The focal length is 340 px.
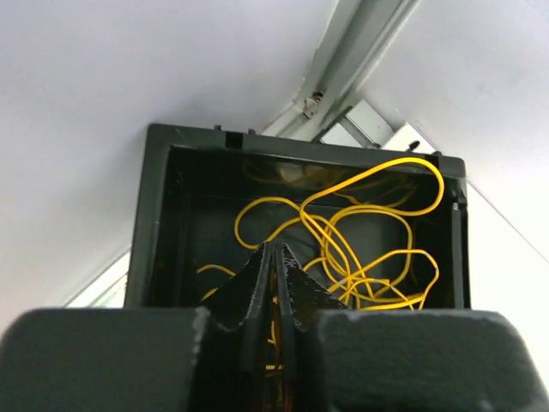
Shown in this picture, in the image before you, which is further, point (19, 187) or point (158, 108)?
point (158, 108)

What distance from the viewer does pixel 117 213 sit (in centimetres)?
17.5

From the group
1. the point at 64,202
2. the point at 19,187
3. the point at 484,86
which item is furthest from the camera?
the point at 484,86

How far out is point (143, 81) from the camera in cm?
10.9

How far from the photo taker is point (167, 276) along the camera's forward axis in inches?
6.27

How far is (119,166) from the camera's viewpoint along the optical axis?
13.9 cm

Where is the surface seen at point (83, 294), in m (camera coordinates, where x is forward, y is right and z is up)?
(0.219, -0.124, -0.054)

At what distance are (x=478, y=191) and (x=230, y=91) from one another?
0.19 metres

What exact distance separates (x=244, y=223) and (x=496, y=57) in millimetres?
159

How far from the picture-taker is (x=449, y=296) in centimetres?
17.7

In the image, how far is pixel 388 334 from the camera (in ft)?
0.10

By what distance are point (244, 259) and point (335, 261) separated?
5.6 cm

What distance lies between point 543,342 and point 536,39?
0.20 m

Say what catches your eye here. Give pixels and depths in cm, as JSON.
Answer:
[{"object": "black bin", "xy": [153, 214], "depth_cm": 12.8}]

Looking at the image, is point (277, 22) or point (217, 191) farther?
point (217, 191)

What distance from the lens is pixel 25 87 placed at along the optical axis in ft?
0.26

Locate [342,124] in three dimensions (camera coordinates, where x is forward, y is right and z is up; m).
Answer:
(0.249, 0.051, 0.065)

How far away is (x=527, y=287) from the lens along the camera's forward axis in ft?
0.76
